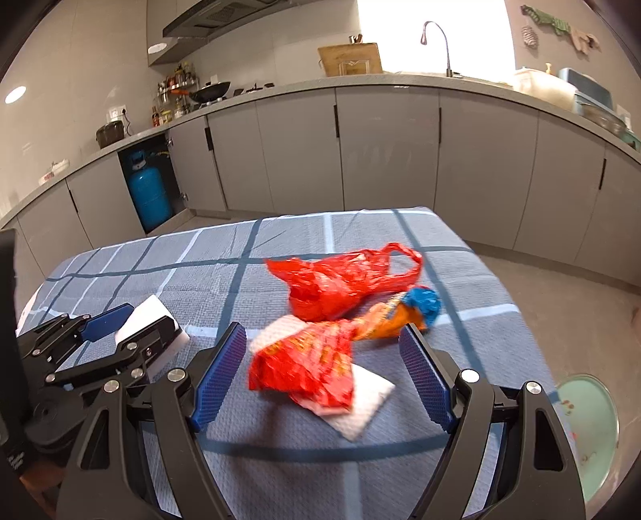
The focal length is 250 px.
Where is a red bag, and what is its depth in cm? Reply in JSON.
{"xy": [340, 284], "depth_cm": 19.7}
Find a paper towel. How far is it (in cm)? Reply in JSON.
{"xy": [360, 404], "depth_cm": 12.6}
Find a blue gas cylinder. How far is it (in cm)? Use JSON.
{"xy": [150, 192], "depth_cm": 141.1}
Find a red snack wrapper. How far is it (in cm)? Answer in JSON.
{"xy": [308, 368], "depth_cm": 11.9}
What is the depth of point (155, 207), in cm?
148.0
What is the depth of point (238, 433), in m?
0.134
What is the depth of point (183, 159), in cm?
142.3
